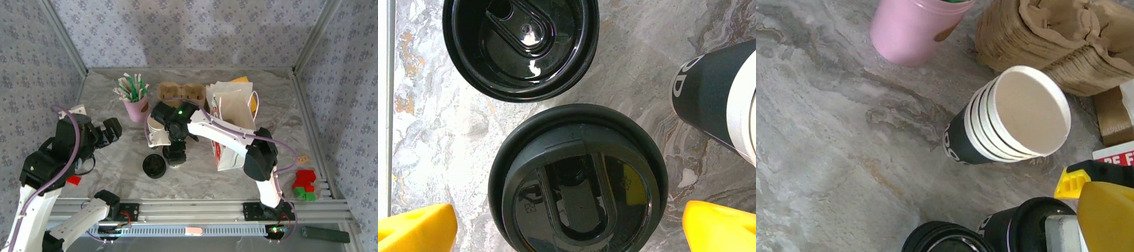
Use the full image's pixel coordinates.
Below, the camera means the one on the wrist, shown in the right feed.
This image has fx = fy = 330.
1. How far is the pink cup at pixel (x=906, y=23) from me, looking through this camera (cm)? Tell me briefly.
Close to 39.5 cm.
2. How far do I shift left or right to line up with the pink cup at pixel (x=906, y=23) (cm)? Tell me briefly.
Approximately 0.5 cm left.
